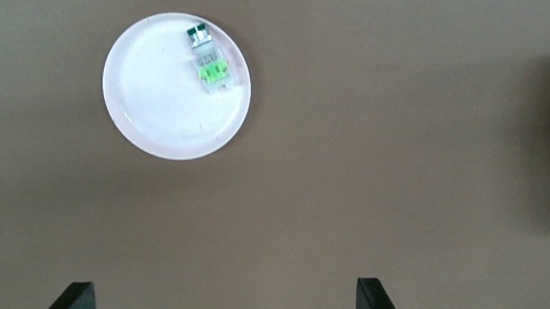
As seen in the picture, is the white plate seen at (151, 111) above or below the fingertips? above
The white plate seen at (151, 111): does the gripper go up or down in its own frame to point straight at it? up
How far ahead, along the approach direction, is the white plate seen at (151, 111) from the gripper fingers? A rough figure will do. 42 centimetres
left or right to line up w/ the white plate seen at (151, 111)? left
